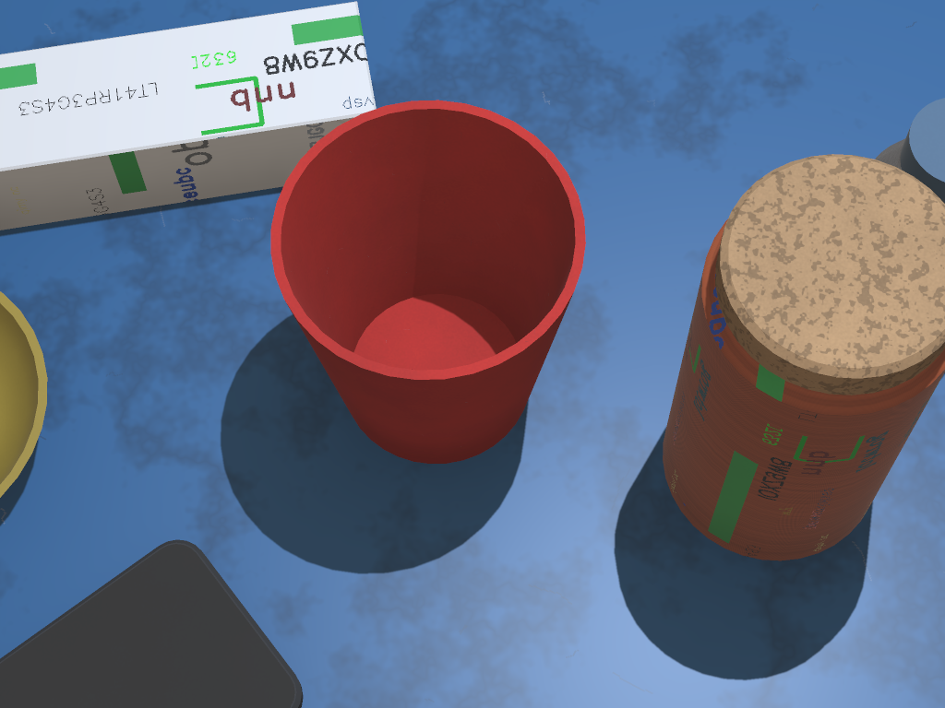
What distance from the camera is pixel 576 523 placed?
2.034 ft

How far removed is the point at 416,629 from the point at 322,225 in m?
0.13

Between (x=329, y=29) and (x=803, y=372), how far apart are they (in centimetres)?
24.6

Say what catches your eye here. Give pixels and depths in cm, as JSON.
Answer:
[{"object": "cup", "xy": [430, 270], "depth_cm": 63.8}]

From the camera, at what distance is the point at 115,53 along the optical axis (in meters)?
0.65

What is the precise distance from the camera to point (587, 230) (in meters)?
0.66

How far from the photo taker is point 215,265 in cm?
66.0

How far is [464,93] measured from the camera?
0.69 m

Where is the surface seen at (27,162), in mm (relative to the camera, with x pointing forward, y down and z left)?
(630, -64, 149)

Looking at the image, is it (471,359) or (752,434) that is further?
(471,359)

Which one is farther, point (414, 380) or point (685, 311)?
point (685, 311)

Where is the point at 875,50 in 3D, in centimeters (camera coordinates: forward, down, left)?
(69.4, -11.2, -14.9)

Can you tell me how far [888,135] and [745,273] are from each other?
214 mm

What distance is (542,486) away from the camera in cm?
62.5

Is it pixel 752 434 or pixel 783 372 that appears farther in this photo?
pixel 752 434

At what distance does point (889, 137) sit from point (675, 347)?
11.6cm

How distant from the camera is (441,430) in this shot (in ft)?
1.92

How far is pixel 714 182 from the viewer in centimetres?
67.2
